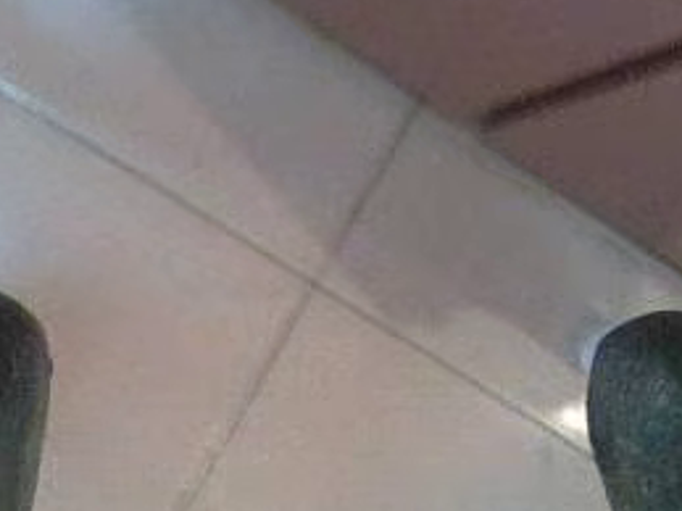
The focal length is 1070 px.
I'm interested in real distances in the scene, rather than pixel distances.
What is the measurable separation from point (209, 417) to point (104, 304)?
0.316 feet

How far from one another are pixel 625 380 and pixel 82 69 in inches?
23.01

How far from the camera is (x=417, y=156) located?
0.694 metres

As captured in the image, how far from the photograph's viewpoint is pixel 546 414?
2.341 feet

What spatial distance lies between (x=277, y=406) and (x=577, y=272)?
0.219 meters

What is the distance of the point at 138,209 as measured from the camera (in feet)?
2.128

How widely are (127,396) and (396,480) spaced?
18.1 cm

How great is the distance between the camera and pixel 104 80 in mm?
642

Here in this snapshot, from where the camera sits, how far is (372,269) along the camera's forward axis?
687mm

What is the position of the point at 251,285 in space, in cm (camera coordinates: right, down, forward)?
(-5.7, 2.0, 66.8)

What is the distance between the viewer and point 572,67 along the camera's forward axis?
498mm

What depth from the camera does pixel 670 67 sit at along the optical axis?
456 mm

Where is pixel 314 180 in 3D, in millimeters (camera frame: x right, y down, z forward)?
(-18, -47, 679)

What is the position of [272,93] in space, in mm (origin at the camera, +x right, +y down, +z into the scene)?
(-44, -102, 670)

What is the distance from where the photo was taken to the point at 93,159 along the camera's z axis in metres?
0.640

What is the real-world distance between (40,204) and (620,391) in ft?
1.885

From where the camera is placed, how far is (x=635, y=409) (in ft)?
0.311

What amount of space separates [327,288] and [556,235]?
0.518 feet

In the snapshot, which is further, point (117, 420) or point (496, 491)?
point (496, 491)
